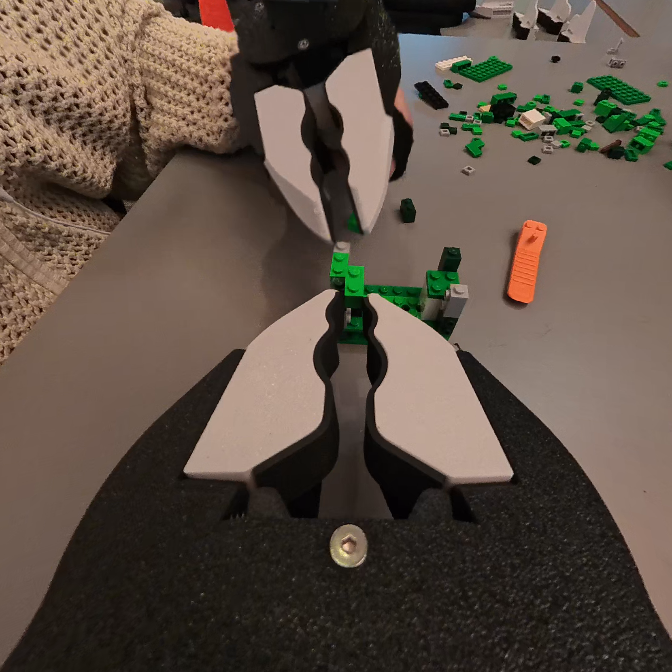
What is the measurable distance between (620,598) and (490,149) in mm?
343

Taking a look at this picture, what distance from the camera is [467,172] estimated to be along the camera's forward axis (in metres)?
0.271

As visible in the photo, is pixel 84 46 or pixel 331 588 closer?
pixel 331 588

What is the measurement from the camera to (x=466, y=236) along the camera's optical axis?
23.3 centimetres

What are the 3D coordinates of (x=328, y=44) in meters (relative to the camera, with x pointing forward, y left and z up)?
(0.161, 0.003, 0.151)

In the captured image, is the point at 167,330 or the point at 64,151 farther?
the point at 64,151

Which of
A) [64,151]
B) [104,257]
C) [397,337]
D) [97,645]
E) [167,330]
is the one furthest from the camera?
[64,151]

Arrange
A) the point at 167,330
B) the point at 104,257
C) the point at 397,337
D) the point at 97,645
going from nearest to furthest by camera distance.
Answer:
the point at 97,645 < the point at 397,337 < the point at 167,330 < the point at 104,257

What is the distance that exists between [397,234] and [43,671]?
24.0cm

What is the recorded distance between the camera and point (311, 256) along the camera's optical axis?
0.229 m

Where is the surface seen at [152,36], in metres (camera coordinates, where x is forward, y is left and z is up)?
(0.274, 0.155, 0.257)

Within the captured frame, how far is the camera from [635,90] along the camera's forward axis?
337 mm

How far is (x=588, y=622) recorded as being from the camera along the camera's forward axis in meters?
0.043

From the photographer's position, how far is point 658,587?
0.417 ft

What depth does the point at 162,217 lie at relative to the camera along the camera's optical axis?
0.255 metres

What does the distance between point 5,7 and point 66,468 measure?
29.6 cm

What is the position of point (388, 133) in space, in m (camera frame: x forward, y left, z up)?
(0.148, -0.025, 0.097)

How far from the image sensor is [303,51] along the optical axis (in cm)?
16.3

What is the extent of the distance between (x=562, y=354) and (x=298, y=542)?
189mm

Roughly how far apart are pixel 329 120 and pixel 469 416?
7.58 inches

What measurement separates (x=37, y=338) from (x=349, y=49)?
0.238 m

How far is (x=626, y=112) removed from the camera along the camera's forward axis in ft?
1.011

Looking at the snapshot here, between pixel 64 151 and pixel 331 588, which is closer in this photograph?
pixel 331 588
